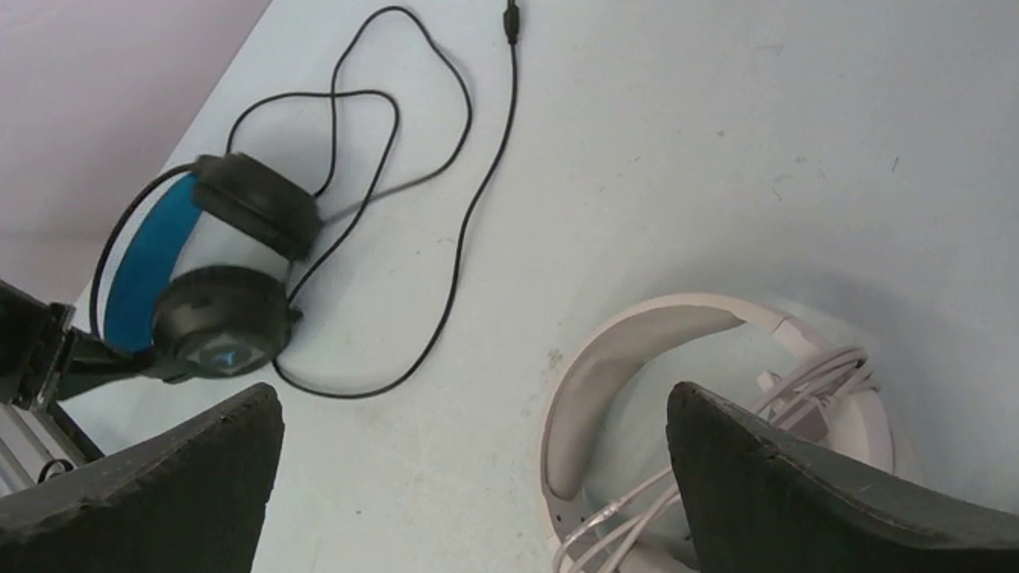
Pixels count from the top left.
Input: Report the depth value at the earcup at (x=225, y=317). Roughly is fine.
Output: Maybe 0.47 m.
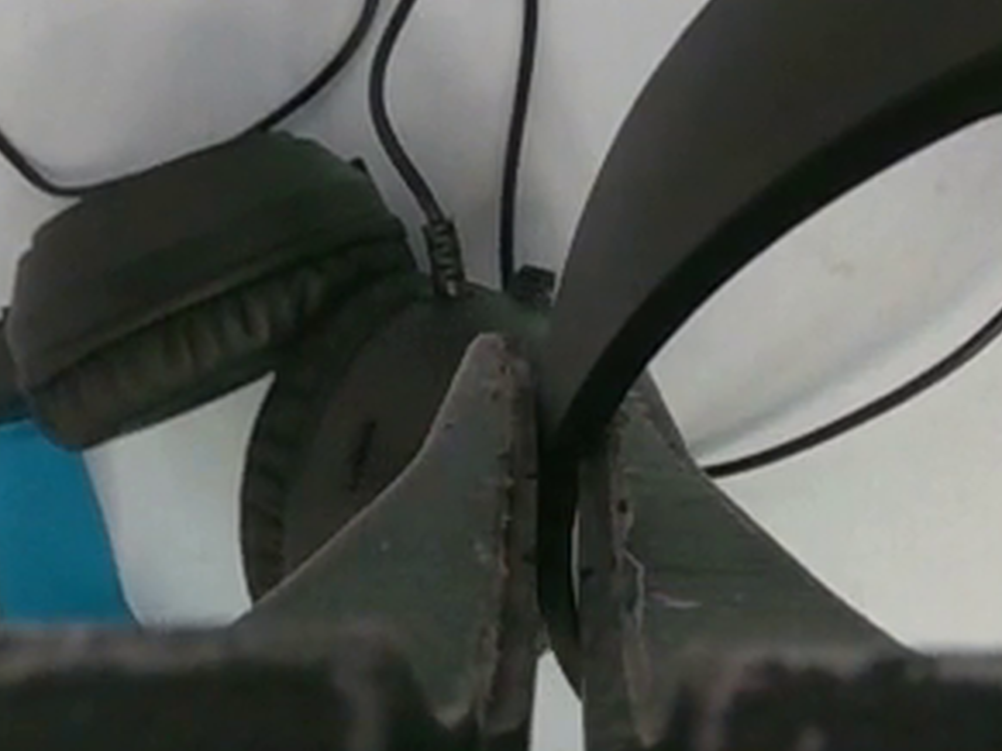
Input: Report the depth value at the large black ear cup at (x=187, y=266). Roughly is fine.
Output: Maybe 0.33 m.
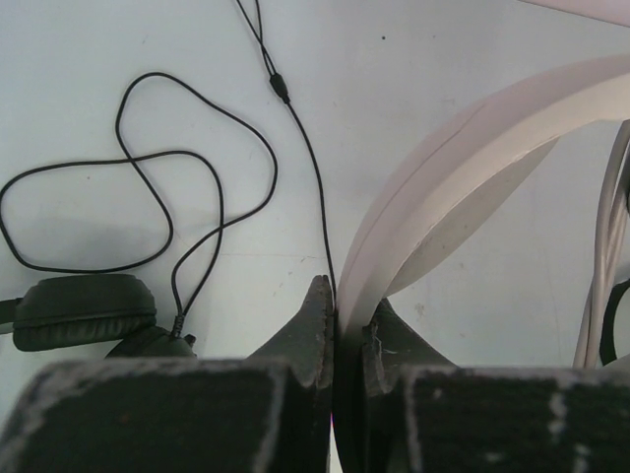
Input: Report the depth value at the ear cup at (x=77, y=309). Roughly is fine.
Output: Maybe 0.31 m.
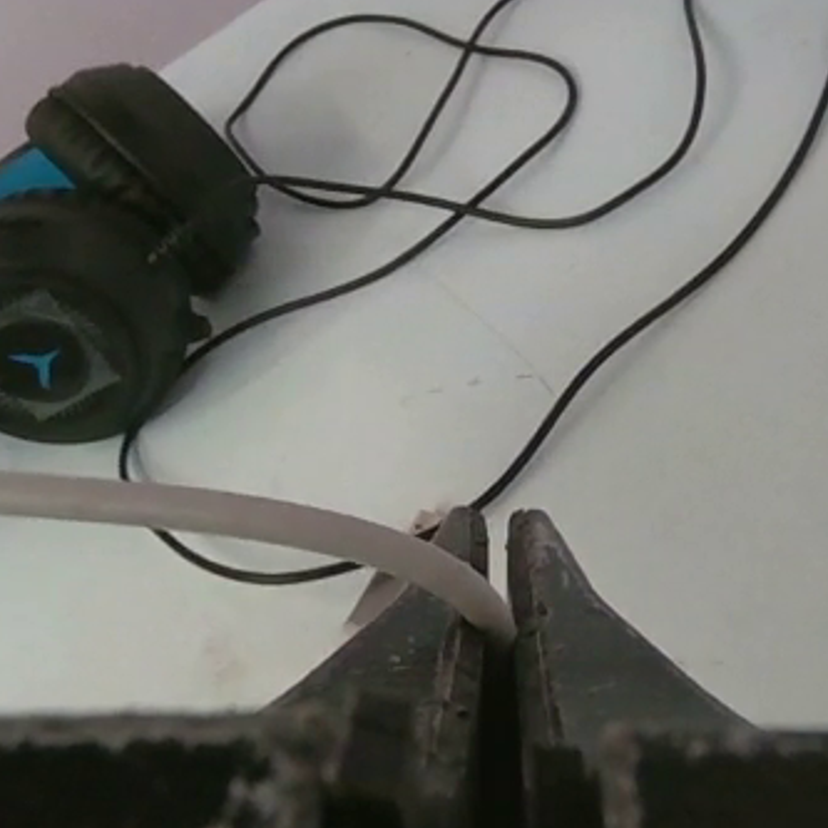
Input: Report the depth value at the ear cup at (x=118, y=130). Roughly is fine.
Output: Maybe 0.41 m.
